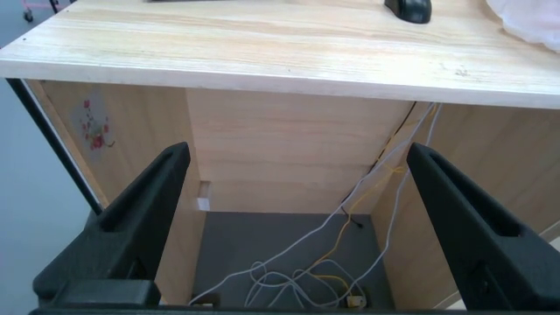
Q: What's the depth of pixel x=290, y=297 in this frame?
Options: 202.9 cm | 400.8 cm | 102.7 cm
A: 102.7 cm
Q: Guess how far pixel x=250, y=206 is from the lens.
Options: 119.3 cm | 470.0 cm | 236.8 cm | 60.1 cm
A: 119.3 cm
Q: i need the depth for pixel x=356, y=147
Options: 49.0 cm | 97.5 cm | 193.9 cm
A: 97.5 cm
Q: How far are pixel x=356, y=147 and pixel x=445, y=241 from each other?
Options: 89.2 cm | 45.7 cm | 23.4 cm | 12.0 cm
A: 89.2 cm
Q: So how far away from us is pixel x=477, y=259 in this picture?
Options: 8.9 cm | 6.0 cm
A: 8.9 cm
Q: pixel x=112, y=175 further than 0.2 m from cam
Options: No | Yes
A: Yes
